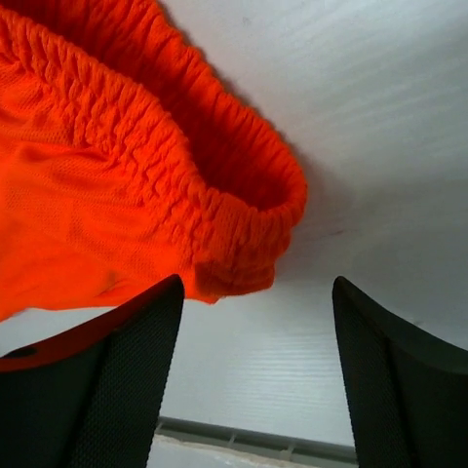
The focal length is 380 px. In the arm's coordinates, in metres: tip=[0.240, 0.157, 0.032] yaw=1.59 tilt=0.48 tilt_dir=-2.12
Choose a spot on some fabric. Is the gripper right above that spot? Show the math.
Fabric: pixel (118, 173)
Where the gripper would land: (257, 282)
Error right in the image ≈ -0.062 m
Error up in the image ≈ 0.033 m
Image right, in the arm's axes = (cos(yaw), sin(yaw)) = (cos(1.59), sin(1.59)) = (-0.019, 1.000)
Image up, in the arm's axes = (-sin(yaw), cos(yaw)) = (-1.000, -0.019)
Move = error right × image right + error up × image up = -0.062 × (-0.019, 1.000) + 0.033 × (-1.000, -0.019) = (-0.032, -0.063) m
Goal = tip + move = (0.240, 0.157) + (-0.032, -0.063) = (0.208, 0.094) m
Length of the move = √((-0.032)² + (-0.063)²) = 0.071 m
Lined up (within 0.02 m)? 0.071 ≥ 0.02, so no
